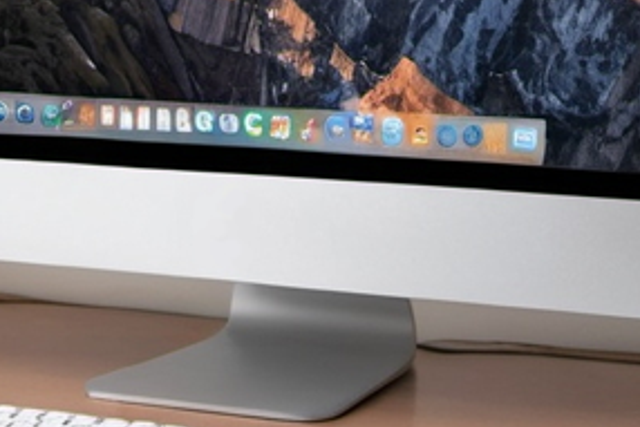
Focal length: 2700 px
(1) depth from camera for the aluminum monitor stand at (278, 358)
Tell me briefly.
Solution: The camera sees the aluminum monitor stand at (278, 358) at a depth of 1.739 meters.
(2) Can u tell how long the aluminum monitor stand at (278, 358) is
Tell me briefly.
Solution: The physical length of the aluminum monitor stand at (278, 358) comes to roughly 0.211 meters.
